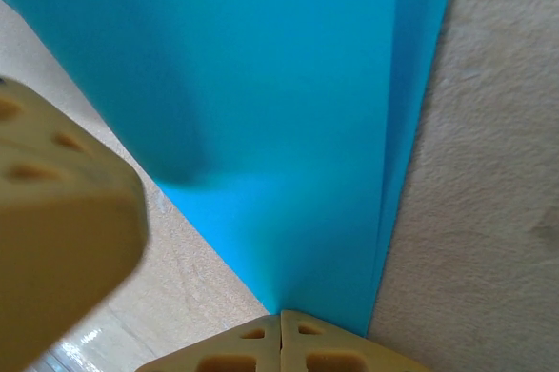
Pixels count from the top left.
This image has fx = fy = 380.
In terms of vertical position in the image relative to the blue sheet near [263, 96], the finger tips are further down.
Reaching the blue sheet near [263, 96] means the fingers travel 4mm to the left, 59mm up and 6mm back.
